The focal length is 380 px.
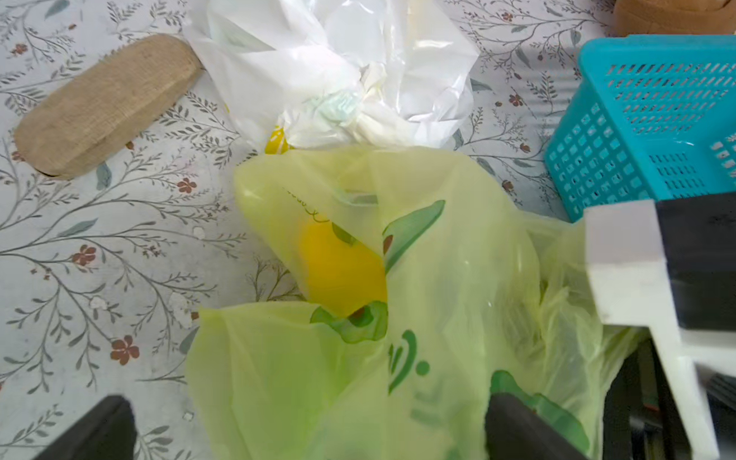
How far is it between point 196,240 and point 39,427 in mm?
143

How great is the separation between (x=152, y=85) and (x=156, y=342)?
0.19 meters

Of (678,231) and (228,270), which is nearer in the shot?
(678,231)

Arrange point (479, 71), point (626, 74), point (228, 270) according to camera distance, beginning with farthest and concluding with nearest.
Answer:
1. point (479, 71)
2. point (626, 74)
3. point (228, 270)

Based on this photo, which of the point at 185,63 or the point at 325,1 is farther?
the point at 185,63

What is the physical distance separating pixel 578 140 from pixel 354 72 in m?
0.21

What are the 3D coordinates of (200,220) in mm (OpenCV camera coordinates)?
(-135, -7, 285)

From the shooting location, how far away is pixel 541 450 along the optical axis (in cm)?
8.2

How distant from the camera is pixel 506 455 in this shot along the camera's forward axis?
0.10 m

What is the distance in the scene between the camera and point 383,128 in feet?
0.84

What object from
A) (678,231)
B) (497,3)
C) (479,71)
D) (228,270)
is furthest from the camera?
(497,3)

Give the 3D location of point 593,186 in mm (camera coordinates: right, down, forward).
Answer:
(182, -35, 333)

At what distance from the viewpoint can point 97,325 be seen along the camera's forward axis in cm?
24.3

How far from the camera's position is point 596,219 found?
0.14 m

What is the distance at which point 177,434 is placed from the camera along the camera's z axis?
23.4 cm

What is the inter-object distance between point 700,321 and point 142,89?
34.4 centimetres

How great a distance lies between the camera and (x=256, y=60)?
0.775 feet

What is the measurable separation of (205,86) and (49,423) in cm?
26.8

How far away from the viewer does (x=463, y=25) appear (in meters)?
0.44

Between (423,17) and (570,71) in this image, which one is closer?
(423,17)

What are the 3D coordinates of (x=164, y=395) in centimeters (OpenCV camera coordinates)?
(-13.5, 10.2, 24.0)

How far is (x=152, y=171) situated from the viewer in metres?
0.29

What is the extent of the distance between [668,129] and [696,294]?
0.39 m
